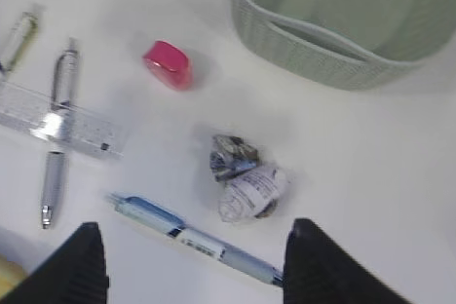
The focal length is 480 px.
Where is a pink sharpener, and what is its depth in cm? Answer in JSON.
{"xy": [167, 64], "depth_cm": 34.7}
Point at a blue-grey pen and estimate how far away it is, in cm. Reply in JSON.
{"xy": [194, 240], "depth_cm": 33.9}
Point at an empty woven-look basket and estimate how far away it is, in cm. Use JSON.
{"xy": [321, 45], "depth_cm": 30.6}
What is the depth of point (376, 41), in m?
0.388
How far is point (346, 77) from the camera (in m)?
0.334
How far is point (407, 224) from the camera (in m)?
0.352
